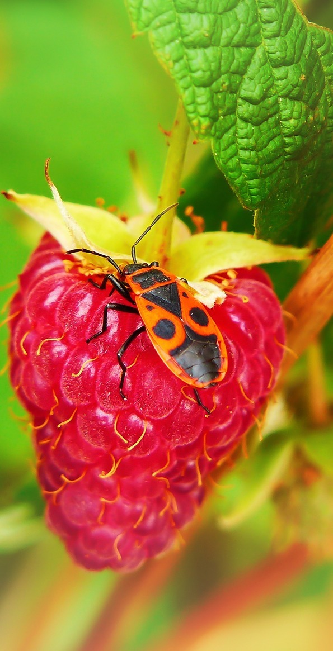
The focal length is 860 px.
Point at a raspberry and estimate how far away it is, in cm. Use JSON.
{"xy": [142, 434], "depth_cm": 5.5}
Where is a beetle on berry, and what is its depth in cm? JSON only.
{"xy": [166, 321], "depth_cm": 5.5}
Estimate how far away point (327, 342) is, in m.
0.076
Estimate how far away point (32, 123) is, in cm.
7.7
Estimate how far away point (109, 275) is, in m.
0.058
